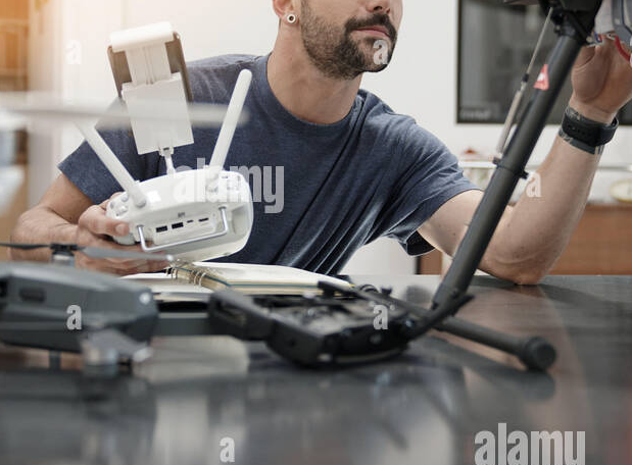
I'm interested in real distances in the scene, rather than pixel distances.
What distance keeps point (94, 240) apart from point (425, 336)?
41cm

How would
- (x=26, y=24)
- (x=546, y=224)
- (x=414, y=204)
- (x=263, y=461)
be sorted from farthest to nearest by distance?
1. (x=26, y=24)
2. (x=414, y=204)
3. (x=546, y=224)
4. (x=263, y=461)

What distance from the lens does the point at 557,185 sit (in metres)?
1.26

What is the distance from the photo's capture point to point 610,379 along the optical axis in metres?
0.67

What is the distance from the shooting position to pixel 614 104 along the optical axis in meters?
1.13

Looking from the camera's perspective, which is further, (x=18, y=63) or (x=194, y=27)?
(x=18, y=63)

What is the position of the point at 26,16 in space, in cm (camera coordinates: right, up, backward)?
(-207, 155, -706)

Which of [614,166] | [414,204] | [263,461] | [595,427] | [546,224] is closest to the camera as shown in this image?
[263,461]

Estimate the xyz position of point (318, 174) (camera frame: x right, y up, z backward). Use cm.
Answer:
(0, 10, -172)

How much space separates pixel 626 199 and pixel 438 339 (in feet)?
13.8

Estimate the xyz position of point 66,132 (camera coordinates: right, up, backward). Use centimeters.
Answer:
(-113, 46, -451)

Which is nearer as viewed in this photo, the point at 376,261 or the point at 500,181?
the point at 500,181

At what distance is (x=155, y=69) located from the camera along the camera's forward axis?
2.99 feet

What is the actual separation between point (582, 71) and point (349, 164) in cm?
68

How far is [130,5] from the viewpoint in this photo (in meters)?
4.86

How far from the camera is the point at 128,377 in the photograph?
629mm

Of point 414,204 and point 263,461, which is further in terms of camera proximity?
point 414,204

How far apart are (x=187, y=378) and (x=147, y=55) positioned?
379 mm

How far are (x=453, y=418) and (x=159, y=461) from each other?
0.17 metres

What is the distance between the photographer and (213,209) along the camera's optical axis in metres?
0.83

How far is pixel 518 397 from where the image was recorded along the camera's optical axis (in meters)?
0.61

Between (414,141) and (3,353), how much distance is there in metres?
1.16

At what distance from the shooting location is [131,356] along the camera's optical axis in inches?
24.0
